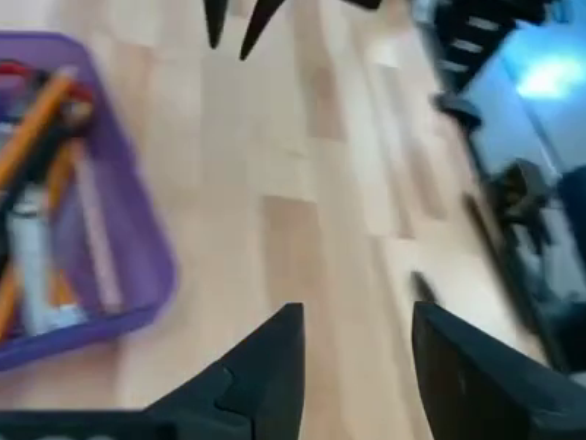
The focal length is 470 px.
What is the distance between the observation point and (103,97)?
0.33 metres

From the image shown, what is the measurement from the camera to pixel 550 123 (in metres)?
2.48

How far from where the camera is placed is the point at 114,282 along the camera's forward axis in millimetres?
285

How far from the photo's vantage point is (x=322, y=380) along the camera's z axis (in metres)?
0.30

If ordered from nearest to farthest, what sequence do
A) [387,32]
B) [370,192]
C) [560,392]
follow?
[560,392]
[370,192]
[387,32]

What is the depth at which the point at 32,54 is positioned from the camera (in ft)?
1.09

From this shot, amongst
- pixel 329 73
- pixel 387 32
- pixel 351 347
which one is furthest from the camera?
pixel 387 32

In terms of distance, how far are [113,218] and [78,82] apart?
0.10 meters

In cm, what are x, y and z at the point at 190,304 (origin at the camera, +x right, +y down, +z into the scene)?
(-6.4, 5.3, 29.9)

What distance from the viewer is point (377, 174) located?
1.413 ft

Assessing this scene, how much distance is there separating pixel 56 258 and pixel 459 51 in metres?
0.74

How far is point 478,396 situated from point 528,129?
105.93 inches

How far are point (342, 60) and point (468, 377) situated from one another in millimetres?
488

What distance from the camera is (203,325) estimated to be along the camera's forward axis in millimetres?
294

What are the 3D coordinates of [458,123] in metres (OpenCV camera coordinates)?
(0.187, -0.109, 0.528)

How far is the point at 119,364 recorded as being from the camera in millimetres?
265

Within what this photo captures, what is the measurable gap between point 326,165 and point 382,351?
0.17 m

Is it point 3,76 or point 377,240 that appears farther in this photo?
point 377,240

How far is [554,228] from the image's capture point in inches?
16.31

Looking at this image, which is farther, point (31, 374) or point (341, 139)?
point (341, 139)

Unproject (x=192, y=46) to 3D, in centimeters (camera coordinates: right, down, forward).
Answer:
(-9.1, -15.9, 44.5)

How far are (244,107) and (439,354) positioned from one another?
1.195 feet

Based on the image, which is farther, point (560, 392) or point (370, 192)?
point (370, 192)
